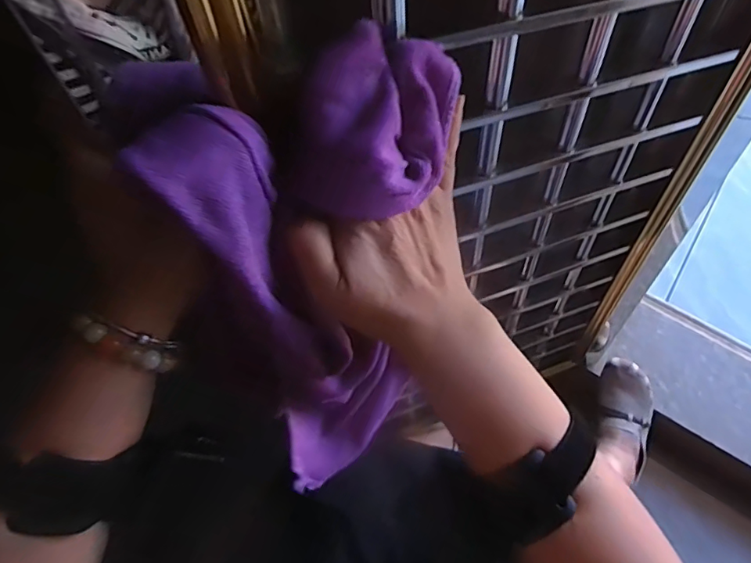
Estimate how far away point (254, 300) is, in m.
0.25
